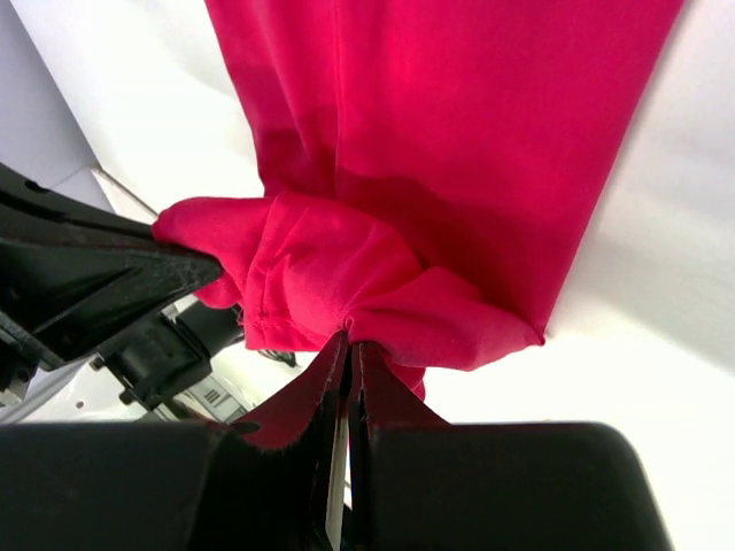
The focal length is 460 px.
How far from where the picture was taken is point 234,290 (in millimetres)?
226

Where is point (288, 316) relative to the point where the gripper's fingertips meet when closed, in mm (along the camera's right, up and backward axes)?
(-29, 3, -45)

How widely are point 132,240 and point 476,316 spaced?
14.9 cm

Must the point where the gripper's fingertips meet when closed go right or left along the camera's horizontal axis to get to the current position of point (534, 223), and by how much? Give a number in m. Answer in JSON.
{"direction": "right", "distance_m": 0.069}

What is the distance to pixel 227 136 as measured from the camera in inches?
12.10

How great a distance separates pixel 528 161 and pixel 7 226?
193 millimetres

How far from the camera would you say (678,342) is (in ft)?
0.564

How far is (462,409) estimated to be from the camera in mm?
326

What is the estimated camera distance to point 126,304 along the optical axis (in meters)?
0.209

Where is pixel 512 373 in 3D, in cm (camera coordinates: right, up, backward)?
(8.2, -5.4, -25.8)

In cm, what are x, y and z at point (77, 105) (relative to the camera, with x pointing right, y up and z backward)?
(-32.1, 19.1, -49.3)

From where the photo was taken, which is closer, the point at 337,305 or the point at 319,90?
the point at 337,305

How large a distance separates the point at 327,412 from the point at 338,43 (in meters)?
0.154

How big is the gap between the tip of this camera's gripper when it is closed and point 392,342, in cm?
1.5

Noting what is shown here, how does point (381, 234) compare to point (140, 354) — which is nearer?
point (381, 234)

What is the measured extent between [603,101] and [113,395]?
18.54 inches

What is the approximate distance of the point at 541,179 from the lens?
0.162 m

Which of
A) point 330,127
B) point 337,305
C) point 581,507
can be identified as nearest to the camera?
point 581,507

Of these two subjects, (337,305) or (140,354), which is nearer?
(337,305)

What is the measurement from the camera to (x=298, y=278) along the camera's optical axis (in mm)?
177

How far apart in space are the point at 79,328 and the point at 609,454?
0.228 m

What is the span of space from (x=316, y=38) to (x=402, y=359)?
0.140 m

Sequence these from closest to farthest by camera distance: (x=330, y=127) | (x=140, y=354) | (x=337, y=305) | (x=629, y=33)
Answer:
(x=629, y=33), (x=337, y=305), (x=330, y=127), (x=140, y=354)

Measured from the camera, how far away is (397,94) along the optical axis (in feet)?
0.592

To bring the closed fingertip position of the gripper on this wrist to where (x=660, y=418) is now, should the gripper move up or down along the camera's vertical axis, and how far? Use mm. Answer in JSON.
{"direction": "down", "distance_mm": 43}

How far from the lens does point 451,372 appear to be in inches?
12.03

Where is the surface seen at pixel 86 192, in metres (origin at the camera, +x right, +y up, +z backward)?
(-0.399, 0.122, -0.633)
